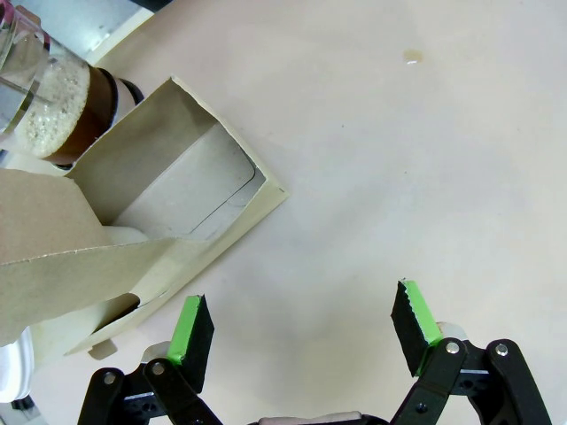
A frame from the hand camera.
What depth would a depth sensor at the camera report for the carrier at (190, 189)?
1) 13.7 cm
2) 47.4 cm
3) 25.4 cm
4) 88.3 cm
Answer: 3) 25.4 cm
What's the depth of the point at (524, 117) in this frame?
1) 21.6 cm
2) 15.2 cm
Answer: 1) 21.6 cm
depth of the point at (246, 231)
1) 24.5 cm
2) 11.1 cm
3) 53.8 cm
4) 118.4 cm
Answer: 1) 24.5 cm
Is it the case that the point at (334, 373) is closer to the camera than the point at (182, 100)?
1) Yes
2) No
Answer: 2) No
